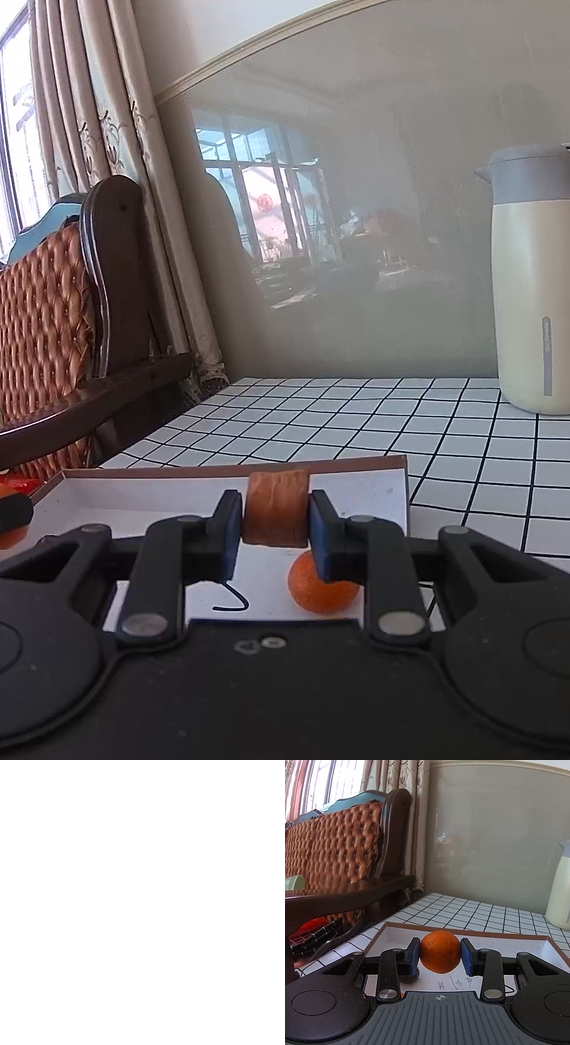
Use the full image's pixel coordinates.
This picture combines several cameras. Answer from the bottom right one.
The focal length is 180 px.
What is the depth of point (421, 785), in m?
0.597
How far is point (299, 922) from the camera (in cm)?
26.0
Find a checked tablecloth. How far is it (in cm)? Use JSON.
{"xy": [488, 916], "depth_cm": 52.9}
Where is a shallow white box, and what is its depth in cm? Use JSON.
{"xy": [519, 944], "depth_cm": 32.1}
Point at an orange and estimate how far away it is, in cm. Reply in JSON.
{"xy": [439, 951], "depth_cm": 13.1}
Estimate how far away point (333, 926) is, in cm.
53.4
